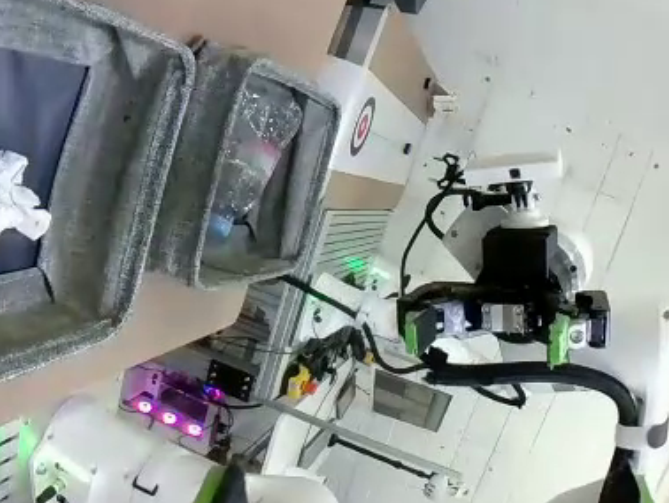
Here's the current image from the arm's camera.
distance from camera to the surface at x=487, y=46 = 3.223m
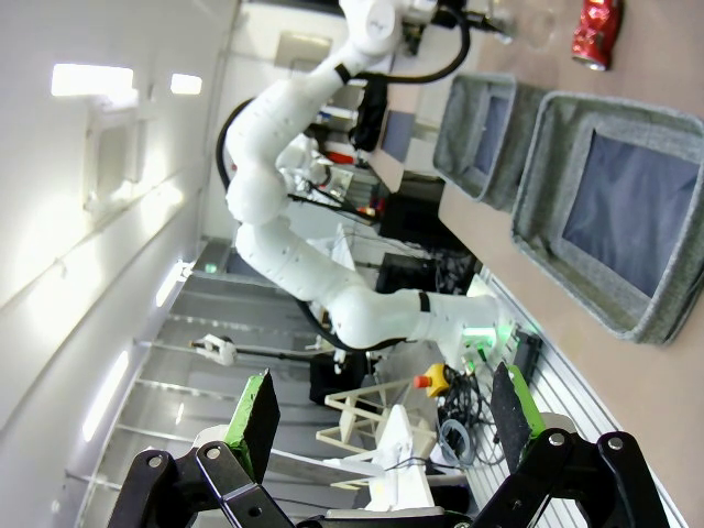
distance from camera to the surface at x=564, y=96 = 0.420m
